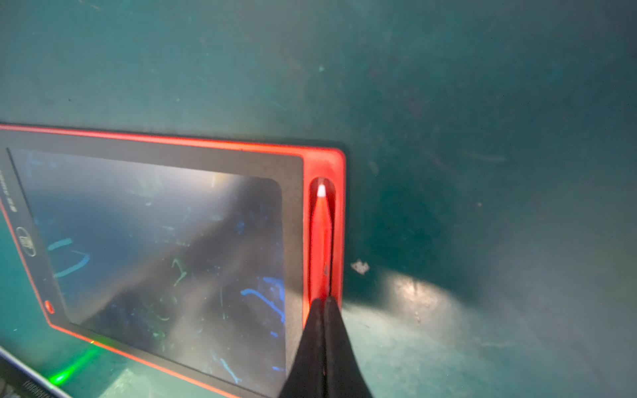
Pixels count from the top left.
By my estimate, the stylus at column 321, row 241 is 85 millimeters from the camera.
The front-to-back separation from the writing tablet at column 173, row 154 back to point column 117, row 280 is 36 millimeters.
The real-world distance between the writing tablet at column 173, row 154 and the stylus at column 321, row 241 is approximately 73 millimeters.
The estimated depth of point column 181, row 87 from the camera is 92 millimeters.
